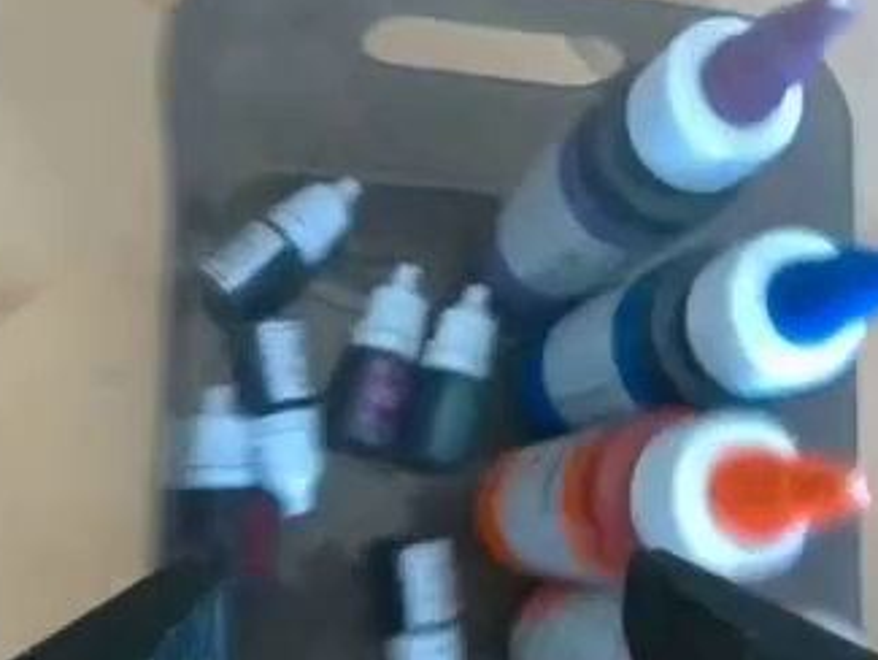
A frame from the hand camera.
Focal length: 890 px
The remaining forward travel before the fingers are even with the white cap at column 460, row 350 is 13.0 cm.
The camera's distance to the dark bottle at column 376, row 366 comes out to 22.8 cm.
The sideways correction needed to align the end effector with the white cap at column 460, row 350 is 1.9 cm right.
